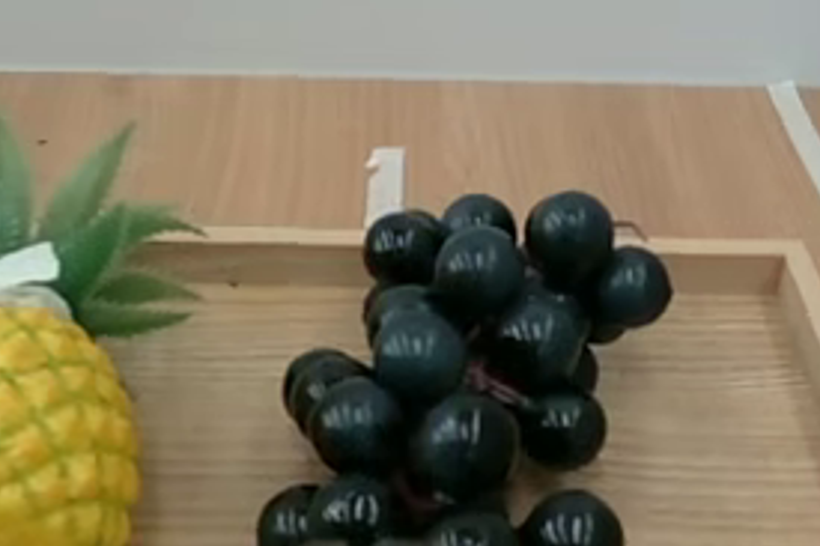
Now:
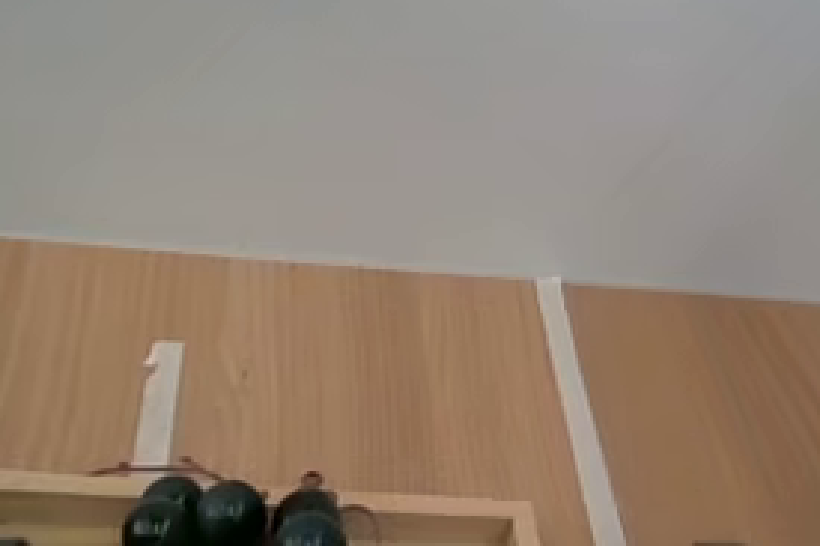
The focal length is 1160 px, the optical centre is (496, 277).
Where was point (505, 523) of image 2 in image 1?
[776, 262]
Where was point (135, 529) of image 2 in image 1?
[377, 246]
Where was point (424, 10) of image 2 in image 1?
out of view
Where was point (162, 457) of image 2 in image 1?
hidden
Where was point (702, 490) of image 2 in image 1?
out of view
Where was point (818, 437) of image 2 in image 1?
out of view
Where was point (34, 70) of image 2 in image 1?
out of view
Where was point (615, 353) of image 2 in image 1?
out of view
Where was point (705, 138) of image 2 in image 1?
out of view
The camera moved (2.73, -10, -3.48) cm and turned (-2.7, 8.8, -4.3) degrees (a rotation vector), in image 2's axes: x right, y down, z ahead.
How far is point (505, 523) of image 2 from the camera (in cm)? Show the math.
Match in image 1: (776, 262)
Lens distortion: small
Corrected for the turn = (776, 262) rotated by (2.7, -8.8, 4.3) degrees = (596, 222)
Parallax in y = 222 − 523 = -301 px
Pixels from centre = 222 − 277 = -55 px
Depth = (focal length × move down − pixels from centre × move ahead) ÷ parallax = (1160 × (-10) − (-55) × (-3.48)) ÷ (-301) = (-11600 − 191.4) ÷ (-301) = -11791.4 ÷ (-301) = 39.2 cm
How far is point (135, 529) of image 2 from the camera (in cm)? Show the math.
Match in image 1: (377, 246)
Lens distortion: small
Corrected for the turn = (377, 246) rotated by (2.7, -8.8, 4.3) degrees = (197, 174)
Parallax in y = 174 − 529 = -355 px
Pixels from centre = 174 − 277 = -103 px
Depth = (focal length × move down − pixels from centre × move ahead) ÷ parallax = (1160 × (-10) − (-103) × (-3.48)) ÷ (-355) = (-11600 − 358.44) ÷ (-355) = -11958.44 ÷ (-355) = 33.7 cm
